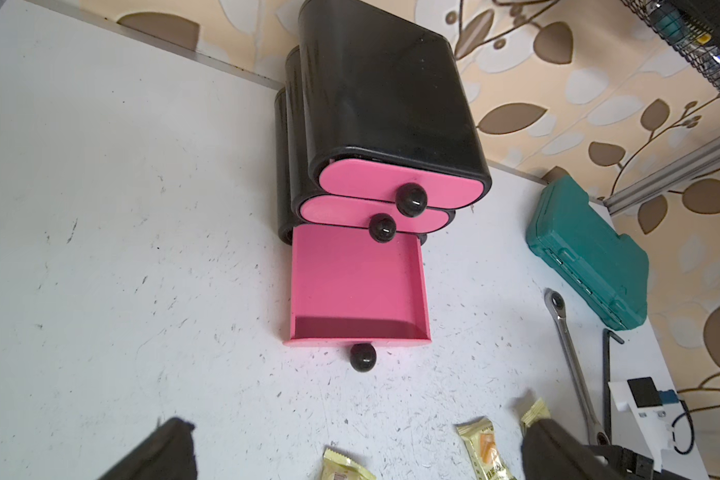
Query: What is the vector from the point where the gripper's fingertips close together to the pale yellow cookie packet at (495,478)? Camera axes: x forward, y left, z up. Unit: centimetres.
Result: (31.8, -15.9, -21.8)
